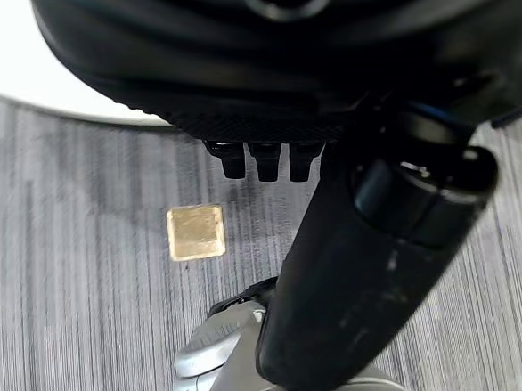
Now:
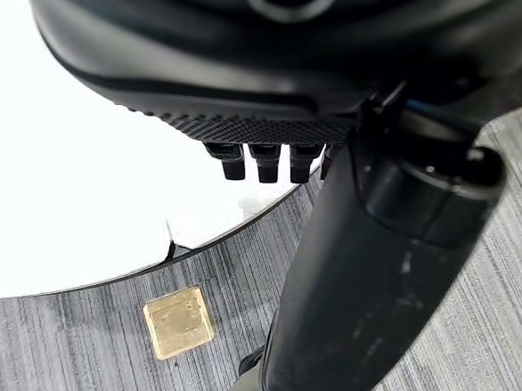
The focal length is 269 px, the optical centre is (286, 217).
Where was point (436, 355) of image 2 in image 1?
[425, 322]
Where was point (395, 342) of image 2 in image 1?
on the gripper
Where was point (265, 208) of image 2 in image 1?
hidden
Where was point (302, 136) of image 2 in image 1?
on the gripper
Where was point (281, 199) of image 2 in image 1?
hidden
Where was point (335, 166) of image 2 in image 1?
on the gripper
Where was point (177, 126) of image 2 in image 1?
on the gripper
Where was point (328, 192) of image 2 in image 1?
on the gripper
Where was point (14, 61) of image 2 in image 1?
out of view
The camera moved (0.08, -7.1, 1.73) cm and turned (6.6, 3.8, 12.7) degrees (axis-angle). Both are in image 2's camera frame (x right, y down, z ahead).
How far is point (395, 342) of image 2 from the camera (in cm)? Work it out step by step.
Same point in image 1: it moves with the camera, so can't triangulate
Depth: about 6.5 cm
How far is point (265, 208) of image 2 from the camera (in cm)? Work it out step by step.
Same point in image 1: hidden, so can't triangulate
Depth: about 26.2 cm
